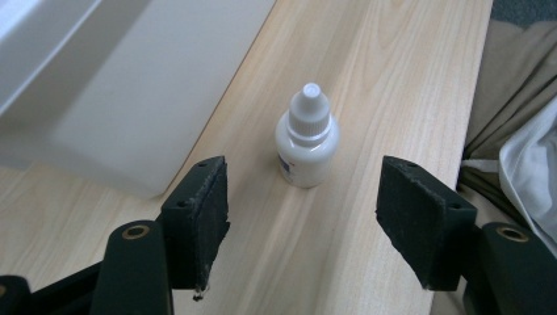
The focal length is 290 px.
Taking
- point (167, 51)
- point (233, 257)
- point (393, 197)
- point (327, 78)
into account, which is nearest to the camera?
point (393, 197)

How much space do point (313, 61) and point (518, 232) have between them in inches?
6.77

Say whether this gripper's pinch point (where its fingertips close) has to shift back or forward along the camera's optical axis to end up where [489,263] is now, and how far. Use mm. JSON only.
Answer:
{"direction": "back", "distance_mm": 54}

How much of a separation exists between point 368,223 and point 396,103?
0.279 feet

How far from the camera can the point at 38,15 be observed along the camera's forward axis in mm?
65

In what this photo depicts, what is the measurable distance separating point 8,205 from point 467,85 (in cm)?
31.5

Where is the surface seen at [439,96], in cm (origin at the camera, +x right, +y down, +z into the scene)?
(11.0, -4.2, 19.4)

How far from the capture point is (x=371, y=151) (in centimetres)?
18.3

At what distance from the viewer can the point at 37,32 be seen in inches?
2.57

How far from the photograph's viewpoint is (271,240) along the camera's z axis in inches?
6.62

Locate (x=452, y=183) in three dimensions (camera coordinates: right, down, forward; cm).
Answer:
(10.6, 1.5, 17.3)

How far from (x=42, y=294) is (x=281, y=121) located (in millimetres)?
102

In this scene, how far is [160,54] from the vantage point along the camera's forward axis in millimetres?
120

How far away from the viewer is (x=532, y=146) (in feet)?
0.827

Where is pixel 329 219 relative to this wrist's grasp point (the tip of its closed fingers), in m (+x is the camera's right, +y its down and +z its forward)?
(0.021, 0.030, 0.057)

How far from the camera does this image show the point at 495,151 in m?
0.273

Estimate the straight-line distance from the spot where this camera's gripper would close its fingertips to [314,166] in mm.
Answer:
27

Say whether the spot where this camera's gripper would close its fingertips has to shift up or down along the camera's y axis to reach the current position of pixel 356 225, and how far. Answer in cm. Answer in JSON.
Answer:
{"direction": "down", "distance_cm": 3.2}

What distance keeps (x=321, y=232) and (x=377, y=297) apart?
4.5 centimetres

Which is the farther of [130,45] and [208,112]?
[208,112]

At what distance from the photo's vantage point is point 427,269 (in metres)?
0.074

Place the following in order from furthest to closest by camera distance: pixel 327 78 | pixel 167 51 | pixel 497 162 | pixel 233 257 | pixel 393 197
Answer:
pixel 497 162, pixel 327 78, pixel 233 257, pixel 167 51, pixel 393 197

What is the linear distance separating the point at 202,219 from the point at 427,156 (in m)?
0.156

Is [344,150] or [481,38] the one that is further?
[481,38]

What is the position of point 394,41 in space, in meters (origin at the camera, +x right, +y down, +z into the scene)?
(0.086, -0.087, 0.211)

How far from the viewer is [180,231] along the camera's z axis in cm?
7.0

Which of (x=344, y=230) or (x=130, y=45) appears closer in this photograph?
(x=130, y=45)
